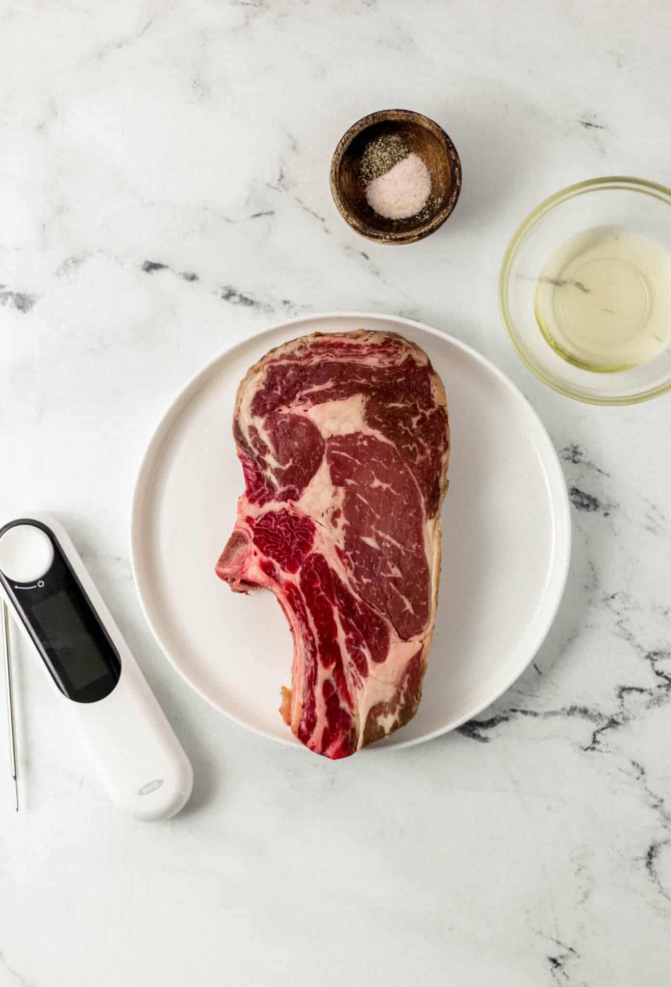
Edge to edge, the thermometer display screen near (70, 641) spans one inch.
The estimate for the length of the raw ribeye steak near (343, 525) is eight inches.
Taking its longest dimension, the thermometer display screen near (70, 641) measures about two inches.
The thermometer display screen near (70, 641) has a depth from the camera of twenty-three inches.
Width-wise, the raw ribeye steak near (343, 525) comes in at four inches.
